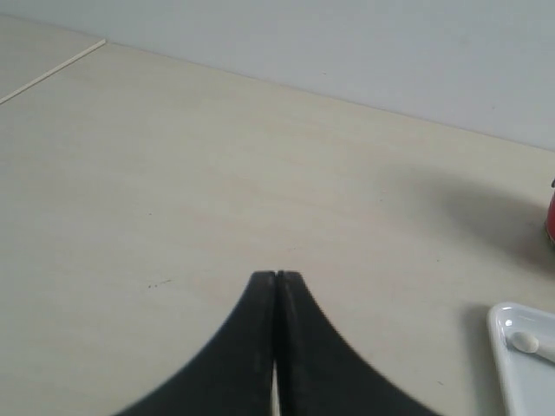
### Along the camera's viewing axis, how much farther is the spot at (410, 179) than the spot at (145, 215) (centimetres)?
13.0 centimeters

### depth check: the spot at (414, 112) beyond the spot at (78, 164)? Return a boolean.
True

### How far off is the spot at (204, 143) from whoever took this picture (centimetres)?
48.9 centimeters

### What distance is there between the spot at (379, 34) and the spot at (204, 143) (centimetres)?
29.4 centimeters

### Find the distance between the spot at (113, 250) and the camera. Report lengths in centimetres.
33.9 centimeters

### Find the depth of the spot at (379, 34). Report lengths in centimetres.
59.1 centimeters

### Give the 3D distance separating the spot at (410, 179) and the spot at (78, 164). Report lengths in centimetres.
36.2 centimeters

